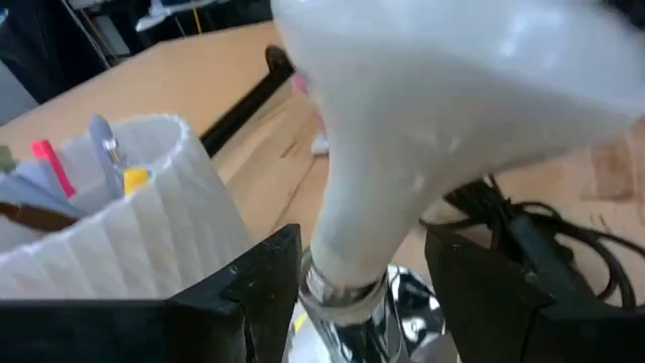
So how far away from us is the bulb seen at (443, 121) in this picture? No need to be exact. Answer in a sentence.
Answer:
Seen from the camera, the bulb seen at (443, 121) lies at a depth of 4 in.
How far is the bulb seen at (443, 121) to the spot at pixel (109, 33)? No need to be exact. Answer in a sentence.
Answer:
Between the bulb seen at (443, 121) and the spot at pixel (109, 33), the distance is 158 in.
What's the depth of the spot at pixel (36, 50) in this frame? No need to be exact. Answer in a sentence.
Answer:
Seen from the camera, the spot at pixel (36, 50) lies at a depth of 51 in.
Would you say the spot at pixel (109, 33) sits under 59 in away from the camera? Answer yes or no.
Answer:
no
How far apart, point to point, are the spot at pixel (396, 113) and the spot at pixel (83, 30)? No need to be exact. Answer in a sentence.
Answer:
The vector from the spot at pixel (396, 113) to the spot at pixel (83, 30) has a length of 154 in.
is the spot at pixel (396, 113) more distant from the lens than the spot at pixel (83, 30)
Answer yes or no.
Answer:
no
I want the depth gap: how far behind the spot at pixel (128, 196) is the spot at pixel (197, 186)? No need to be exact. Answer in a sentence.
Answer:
The spot at pixel (197, 186) is more remote from the camera than the spot at pixel (128, 196) by 1 in.
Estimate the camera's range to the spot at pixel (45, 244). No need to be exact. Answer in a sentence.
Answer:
The camera depth at the spot at pixel (45, 244) is 5 in.
